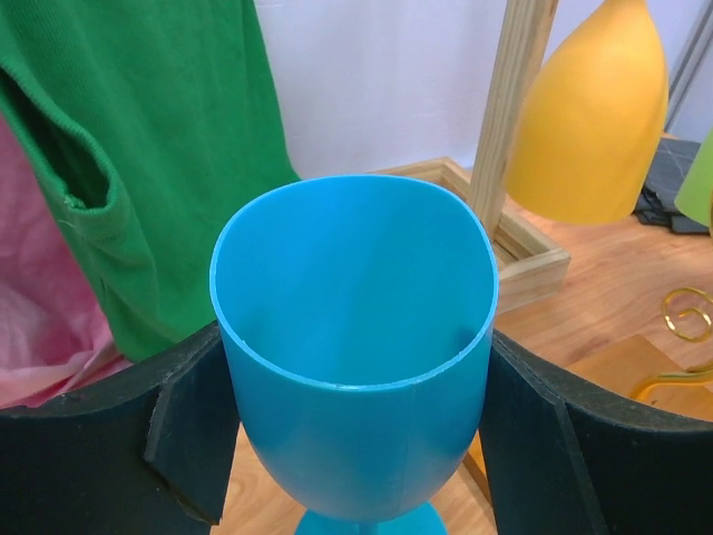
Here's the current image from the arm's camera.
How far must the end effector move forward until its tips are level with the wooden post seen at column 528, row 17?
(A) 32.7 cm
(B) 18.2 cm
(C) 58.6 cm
A

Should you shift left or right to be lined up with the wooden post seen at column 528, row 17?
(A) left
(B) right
B

